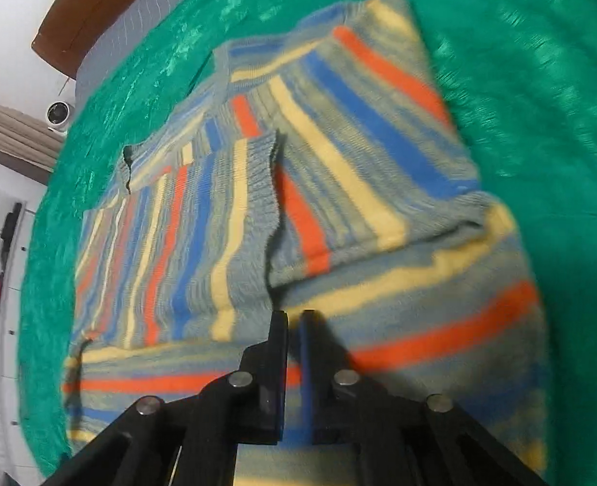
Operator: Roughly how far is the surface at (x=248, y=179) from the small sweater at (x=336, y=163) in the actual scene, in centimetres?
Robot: approximately 4.4 centimetres
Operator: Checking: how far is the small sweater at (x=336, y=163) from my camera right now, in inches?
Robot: approximately 4.8 inches
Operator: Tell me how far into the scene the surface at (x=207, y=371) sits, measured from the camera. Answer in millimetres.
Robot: approximately 129 millimetres
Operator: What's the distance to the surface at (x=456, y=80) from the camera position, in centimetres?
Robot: approximately 10.9 centimetres
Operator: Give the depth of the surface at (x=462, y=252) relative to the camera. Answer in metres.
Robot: approximately 0.089 metres
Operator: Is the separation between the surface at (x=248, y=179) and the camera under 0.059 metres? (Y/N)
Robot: N
